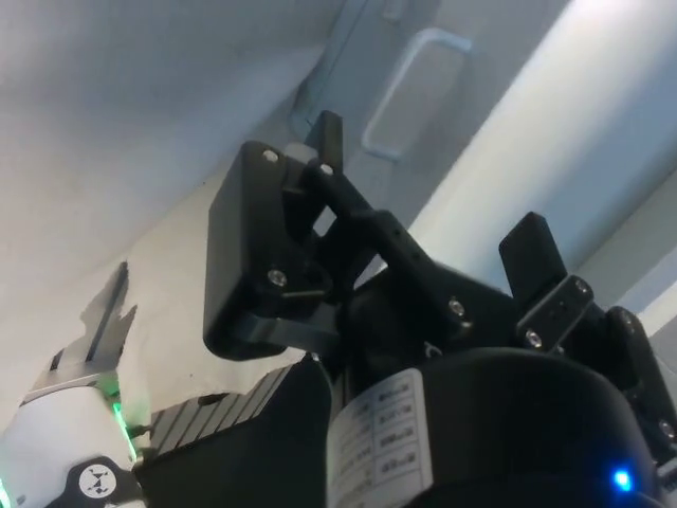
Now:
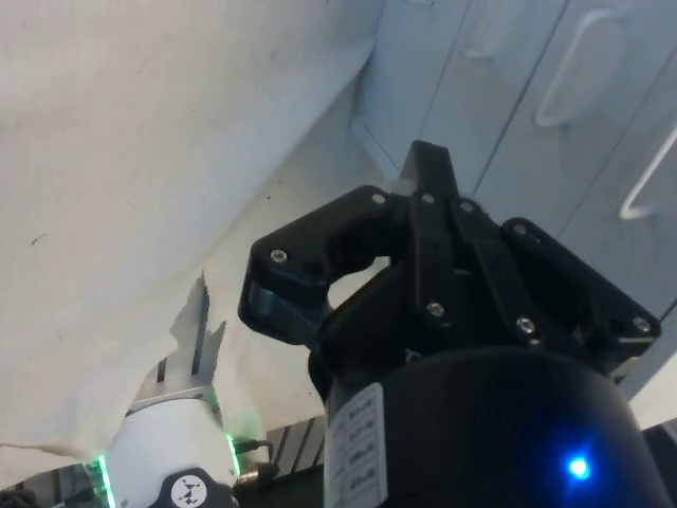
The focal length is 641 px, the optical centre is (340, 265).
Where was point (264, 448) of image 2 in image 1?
[148, 433]
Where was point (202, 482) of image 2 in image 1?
[110, 470]
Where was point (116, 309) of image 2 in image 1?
[33, 295]
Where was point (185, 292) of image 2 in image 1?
[105, 278]
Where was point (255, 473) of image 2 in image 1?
[141, 458]
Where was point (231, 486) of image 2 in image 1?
[131, 472]
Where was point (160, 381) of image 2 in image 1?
[53, 369]
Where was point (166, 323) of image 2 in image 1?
[78, 309]
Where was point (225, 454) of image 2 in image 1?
[122, 441]
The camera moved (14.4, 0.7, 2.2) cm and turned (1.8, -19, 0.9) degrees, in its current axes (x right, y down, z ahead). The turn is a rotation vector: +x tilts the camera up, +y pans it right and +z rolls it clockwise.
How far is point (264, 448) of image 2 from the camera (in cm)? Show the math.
In image 1: (148, 433)
Lens distortion: small
With the camera's turn undone = (148, 433) rotated by (-1.8, 19, -0.9) degrees = (368, 449)
Disparity in x = 368 - 264 = 104 px
Pixels from centre = 368 - 340 = 28 px
Depth = (focal length · move right - pixels from centre · move ahead) / disparity = (641 · 14.4 - 28 · 2.2) / 104 = (9230.4 - 61.6) / 104 = 9168.8 / 104 = 88.2 cm
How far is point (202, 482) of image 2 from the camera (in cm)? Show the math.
In image 1: (110, 470)
Lens distortion: small
With the camera's turn undone = (110, 470) rotated by (-1.8, 19, -0.9) degrees = (334, 482)
Disparity in x = 334 - 202 = 132 px
Pixels from centre = 334 - 340 = -6 px
Depth = (focal length · move right - pixels from centre · move ahead) / disparity = (641 · 14.4 - (-6) · 2.2) / 132 = (9230.4 - (-13.2)) / 132 = 9243.6 / 132 = 70.0 cm
